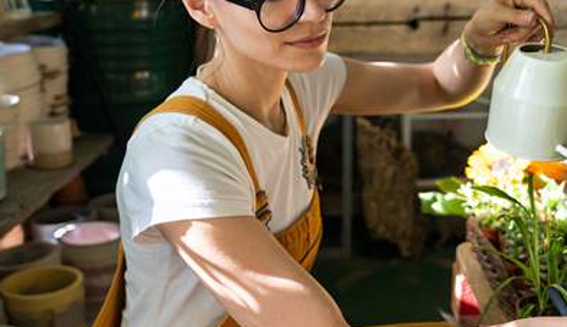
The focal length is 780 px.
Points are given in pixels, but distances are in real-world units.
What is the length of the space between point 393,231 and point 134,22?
130 centimetres

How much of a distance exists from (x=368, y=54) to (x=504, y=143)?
2.09m

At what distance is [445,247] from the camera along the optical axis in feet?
10.9

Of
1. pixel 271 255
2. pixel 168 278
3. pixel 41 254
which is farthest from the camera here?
pixel 41 254

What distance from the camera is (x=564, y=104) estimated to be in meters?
0.97

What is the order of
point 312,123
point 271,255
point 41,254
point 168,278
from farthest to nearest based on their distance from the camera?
point 41,254
point 312,123
point 168,278
point 271,255

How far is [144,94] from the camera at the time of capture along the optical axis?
316 cm

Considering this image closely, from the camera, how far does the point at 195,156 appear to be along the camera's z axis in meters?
1.07

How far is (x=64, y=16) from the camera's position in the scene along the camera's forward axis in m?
3.10

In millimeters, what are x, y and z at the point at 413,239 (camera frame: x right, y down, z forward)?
(535, 315, 3197)

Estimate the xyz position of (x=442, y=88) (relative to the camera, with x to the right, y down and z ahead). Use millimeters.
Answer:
(322, -152, 1564)

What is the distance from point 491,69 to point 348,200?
1.78 metres

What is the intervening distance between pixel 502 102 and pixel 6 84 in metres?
2.03

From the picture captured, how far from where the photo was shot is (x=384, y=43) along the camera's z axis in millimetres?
2999

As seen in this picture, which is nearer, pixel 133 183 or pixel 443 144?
pixel 133 183

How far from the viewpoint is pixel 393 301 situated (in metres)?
2.80

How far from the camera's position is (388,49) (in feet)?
9.85

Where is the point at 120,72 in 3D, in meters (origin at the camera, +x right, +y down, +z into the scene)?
(-0.63, -0.36, 3.12)

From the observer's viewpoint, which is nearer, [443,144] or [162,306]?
[162,306]

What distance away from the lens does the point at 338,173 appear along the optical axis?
3491 millimetres

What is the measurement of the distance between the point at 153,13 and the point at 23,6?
466 mm

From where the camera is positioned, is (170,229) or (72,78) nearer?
(170,229)

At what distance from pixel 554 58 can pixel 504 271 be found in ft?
1.09
